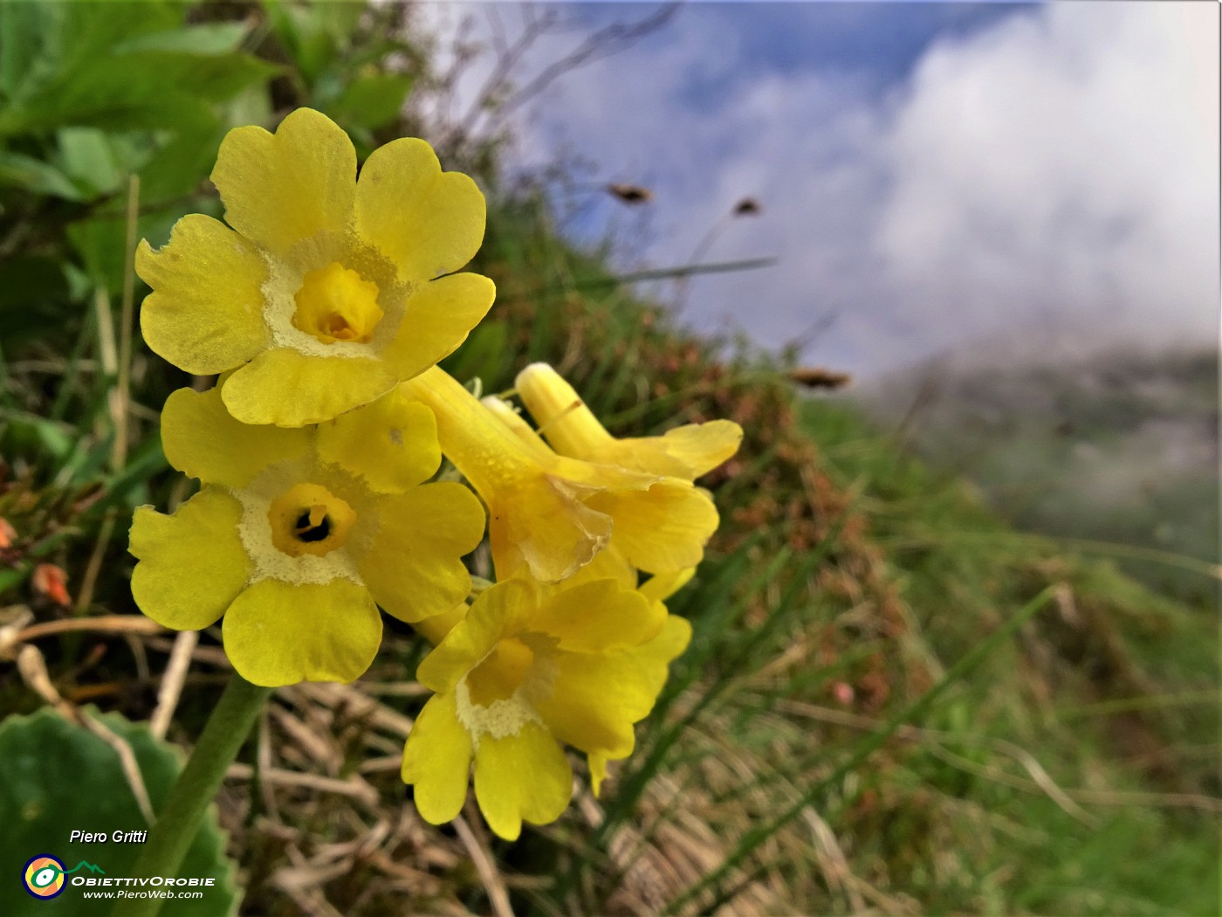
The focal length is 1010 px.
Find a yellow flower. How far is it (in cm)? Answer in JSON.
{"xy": [317, 272], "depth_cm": 6.2}
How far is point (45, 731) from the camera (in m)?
0.08
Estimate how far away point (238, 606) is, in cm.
5.8
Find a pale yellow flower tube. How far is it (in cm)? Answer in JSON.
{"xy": [562, 494], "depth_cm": 6.5}
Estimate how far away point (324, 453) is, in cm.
5.8
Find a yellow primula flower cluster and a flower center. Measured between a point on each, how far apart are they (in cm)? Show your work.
Yellow primula flower cluster: pixel (370, 466), depth ~ 5.8 cm
Flower center: pixel (338, 305), depth ~ 6.3 cm
Difference in the image plane ~ 1.0 cm
Depth difference = 6.3 - 5.8 = 0.5 cm
Total distance = sqrt(difference in the image plane**2 + depth difference**2) = sqrt(1.0**2 + 0.5**2) = 1.1 cm
